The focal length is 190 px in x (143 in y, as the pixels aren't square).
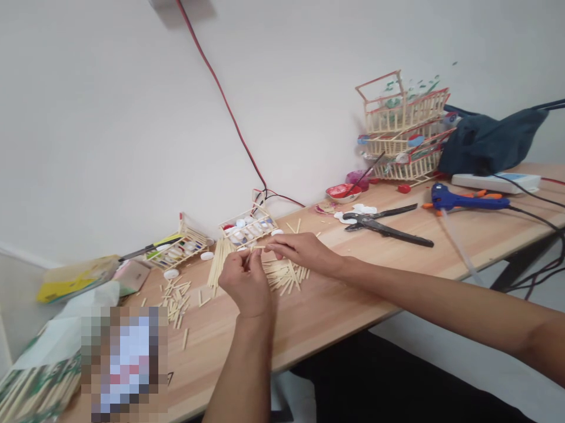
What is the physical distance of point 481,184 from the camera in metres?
0.412

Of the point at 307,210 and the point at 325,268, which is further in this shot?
the point at 307,210

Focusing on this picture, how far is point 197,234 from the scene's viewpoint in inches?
18.83

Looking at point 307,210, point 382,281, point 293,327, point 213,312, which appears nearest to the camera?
point 382,281

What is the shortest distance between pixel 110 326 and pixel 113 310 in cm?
4.0

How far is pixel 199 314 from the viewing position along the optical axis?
35.3 cm

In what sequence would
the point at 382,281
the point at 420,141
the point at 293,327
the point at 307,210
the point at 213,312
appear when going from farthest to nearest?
1. the point at 307,210
2. the point at 420,141
3. the point at 213,312
4. the point at 293,327
5. the point at 382,281

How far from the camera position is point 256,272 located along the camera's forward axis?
293 millimetres

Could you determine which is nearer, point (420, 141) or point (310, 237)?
point (310, 237)

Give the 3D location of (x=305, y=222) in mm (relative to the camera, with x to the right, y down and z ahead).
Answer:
(63, 40, 509)

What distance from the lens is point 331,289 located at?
321 mm

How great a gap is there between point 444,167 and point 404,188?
0.103m

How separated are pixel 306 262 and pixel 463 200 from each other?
362 millimetres

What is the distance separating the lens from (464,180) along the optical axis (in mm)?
444

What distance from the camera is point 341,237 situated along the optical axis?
1.406 ft

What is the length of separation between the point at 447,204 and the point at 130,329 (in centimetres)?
69.7

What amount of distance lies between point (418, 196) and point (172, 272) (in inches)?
26.62

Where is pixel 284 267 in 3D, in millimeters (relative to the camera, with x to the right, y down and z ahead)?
(3, 155, 391)

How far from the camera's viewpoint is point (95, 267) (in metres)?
0.441

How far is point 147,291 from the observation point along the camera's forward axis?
456 mm

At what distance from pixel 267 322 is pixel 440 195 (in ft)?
1.501

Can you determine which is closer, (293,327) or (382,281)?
(382,281)

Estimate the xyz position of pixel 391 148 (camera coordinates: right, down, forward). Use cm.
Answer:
(27.4, -20.9, 46.9)
